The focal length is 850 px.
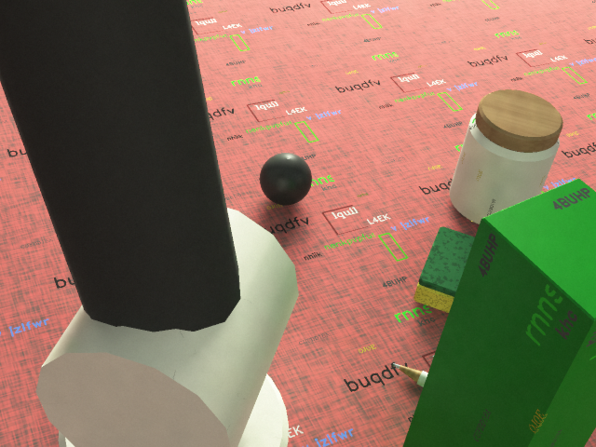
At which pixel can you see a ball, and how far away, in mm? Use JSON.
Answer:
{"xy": [285, 179], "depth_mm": 674}

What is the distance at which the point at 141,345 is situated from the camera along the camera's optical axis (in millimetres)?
384

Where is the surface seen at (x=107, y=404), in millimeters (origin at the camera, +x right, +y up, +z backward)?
(-91, -87, -407)

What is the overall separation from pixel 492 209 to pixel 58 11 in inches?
18.46

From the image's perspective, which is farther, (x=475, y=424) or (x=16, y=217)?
(x=16, y=217)

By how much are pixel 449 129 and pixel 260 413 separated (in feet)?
1.288

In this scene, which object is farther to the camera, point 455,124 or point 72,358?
point 455,124

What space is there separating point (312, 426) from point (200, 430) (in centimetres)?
16.6

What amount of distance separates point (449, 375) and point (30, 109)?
25.6 cm

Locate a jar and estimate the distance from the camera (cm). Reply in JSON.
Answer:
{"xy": [505, 153], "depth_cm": 65.5}

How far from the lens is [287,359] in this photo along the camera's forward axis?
58.9cm

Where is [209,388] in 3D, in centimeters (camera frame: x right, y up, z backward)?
(-4.0, -7.5, -38.8)

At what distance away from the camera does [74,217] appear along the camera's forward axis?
35.3 centimetres

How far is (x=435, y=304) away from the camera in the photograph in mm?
633

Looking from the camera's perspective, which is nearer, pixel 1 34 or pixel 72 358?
pixel 1 34

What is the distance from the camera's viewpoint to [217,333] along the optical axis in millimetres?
405

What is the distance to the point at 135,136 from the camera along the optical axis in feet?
1.074

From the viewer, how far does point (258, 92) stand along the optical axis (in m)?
0.818

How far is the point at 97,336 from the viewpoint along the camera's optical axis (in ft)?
1.283
